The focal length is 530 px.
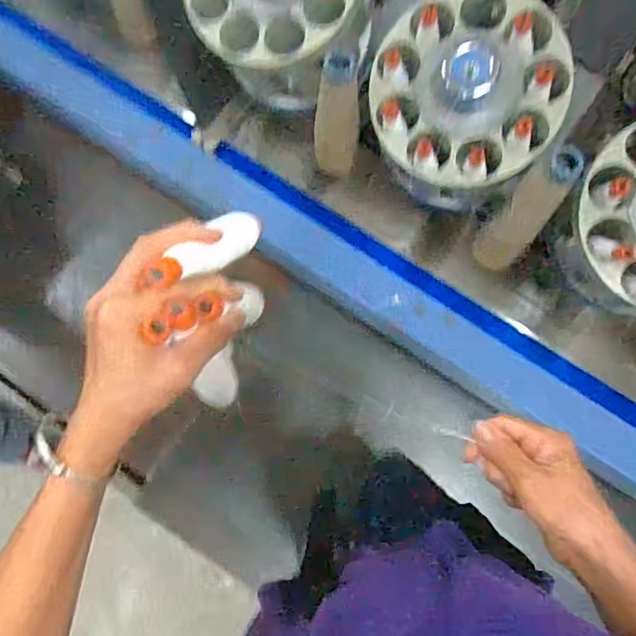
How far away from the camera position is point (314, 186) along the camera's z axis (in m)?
1.390

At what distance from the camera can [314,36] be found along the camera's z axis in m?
0.719

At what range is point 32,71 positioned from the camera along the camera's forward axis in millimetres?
1511

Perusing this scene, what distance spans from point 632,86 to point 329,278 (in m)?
0.832

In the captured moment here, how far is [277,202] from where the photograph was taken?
1.423 metres

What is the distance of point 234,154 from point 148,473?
840mm

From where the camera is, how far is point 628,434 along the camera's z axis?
3.960 ft

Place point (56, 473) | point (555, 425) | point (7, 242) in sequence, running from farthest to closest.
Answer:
point (7, 242) → point (555, 425) → point (56, 473)

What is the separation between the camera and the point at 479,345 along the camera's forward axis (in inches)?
51.65

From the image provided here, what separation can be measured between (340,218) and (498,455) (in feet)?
3.557

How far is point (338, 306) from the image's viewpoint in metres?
1.499

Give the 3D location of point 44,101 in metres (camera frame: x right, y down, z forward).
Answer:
(-0.779, -0.618, 1.545)

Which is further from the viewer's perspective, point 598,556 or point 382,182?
point 382,182

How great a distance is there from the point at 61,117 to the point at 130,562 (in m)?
1.243

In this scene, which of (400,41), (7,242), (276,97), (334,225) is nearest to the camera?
(400,41)

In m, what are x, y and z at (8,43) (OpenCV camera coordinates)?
(-0.839, -0.746, 1.477)

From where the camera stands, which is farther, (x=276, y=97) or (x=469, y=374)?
(x=469, y=374)

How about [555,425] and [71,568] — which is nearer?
[71,568]

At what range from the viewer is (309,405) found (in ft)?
4.983

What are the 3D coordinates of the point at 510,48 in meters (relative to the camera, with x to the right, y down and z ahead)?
(0.239, -0.334, 0.660)

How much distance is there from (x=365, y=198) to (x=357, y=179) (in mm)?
52

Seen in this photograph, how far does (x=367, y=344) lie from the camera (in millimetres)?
1489

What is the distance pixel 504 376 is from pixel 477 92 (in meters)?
0.808
